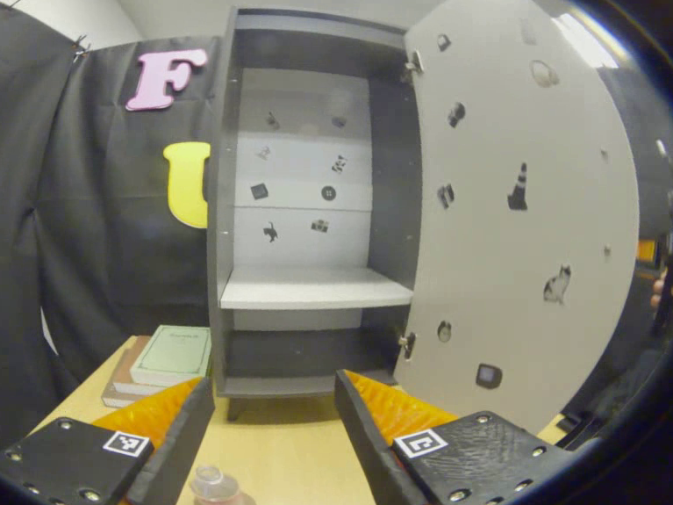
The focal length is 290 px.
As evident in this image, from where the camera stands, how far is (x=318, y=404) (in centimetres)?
60.7

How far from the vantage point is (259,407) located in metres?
0.565

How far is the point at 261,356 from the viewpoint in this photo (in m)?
0.591

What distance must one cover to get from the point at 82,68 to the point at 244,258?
1.167m

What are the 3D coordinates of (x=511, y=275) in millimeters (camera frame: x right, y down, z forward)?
(219, 33, 295)

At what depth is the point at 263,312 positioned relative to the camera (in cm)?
71.2

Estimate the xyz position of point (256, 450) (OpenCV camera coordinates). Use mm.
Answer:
(-128, 460, 419)

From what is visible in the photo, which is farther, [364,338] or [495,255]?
[364,338]

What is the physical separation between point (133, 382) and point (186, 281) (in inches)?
17.01

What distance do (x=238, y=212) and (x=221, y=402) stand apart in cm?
55.8

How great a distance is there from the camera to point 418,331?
488mm

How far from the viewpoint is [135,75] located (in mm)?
657

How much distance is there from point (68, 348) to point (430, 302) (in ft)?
3.930

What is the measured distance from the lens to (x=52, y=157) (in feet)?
1.777

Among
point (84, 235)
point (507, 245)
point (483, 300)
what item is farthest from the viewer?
point (84, 235)

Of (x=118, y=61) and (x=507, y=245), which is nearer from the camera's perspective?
(x=507, y=245)

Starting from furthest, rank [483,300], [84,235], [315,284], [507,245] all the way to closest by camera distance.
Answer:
[84,235] → [315,284] → [483,300] → [507,245]

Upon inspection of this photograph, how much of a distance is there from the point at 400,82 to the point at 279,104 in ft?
1.119

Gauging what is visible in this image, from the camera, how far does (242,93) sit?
62.6 centimetres

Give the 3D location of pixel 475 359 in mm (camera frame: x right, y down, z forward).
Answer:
(203, 167, 333)

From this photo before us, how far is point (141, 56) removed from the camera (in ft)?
2.114

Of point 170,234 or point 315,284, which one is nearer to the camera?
point 315,284

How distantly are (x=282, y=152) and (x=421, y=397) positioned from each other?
71.5 centimetres
